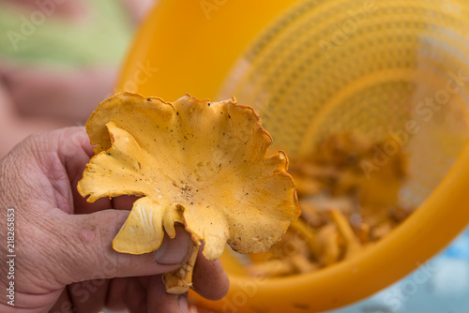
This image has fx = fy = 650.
From the chanterelle mushroom at (189, 175) to the mushroom stem at (181, 275) it is 4.4 centimeters.
Weighing the point at (144, 151) against the point at (463, 187) for camera distance, the nearer is the point at (144, 151).
The depth at the chanterelle mushroom at (189, 175) is 26.9 centimeters.
From the lens, the mushroom stem at (181, 275) is about 27.7 centimeters away.
Going straight from the point at (11, 189) to the point at (463, 187) covers 21.0 centimeters.
The vector from the point at (23, 222) to the point at (144, 151) has a length of 5.6 centimeters.
The point at (23, 222) is at a depth of 26.1 centimeters.
Measured from the camera, the point at (11, 189) is 27.1 centimeters away.
